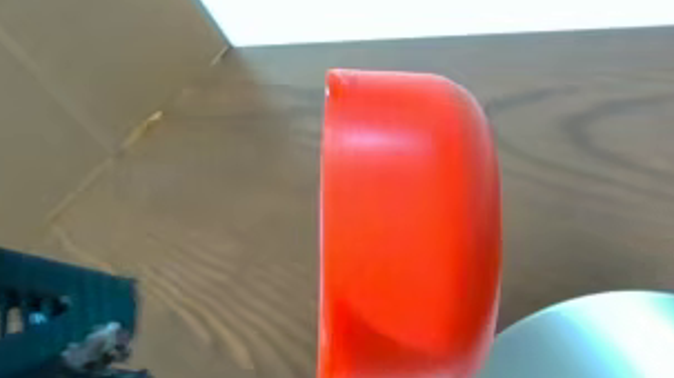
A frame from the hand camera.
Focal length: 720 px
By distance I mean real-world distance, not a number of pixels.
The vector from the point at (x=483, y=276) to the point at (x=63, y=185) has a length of 34 inches.
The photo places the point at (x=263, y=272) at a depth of 21 inches.
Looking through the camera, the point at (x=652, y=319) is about 10 inches away.
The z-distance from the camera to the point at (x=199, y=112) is 35 inches.
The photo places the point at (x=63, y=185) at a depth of 35 inches.
